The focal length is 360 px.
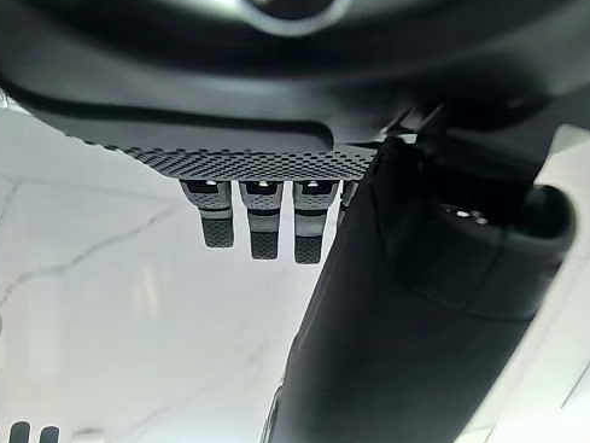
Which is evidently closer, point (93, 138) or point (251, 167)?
point (93, 138)

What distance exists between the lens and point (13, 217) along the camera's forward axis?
56.6 cm

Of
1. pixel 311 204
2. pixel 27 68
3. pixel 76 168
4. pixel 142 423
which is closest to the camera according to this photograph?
pixel 27 68

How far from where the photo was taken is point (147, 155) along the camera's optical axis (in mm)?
84

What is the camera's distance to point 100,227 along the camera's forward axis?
63.1 cm

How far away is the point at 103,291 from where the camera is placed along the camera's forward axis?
66.9 centimetres

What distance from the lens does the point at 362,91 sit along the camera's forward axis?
0.05 m

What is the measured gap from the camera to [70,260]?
62.5 centimetres

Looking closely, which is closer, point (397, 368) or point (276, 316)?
point (397, 368)

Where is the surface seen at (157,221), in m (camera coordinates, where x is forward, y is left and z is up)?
(0.673, 0.255, -0.001)

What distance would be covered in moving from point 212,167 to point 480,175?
2.61 inches

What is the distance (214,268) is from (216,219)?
1.981 ft

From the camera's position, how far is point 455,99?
2.14 inches

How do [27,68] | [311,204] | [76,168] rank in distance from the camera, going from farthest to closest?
[76,168] → [311,204] → [27,68]

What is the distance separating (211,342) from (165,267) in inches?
8.92

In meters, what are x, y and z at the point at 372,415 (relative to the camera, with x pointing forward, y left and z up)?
(0.064, -0.014, -0.035)

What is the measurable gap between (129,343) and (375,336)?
792mm

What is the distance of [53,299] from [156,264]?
0.18 metres

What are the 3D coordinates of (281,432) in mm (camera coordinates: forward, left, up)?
(78, 3, -47)

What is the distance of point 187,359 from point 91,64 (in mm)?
855

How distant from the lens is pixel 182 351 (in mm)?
793

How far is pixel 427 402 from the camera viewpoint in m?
0.06

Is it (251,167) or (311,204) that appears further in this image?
(311,204)
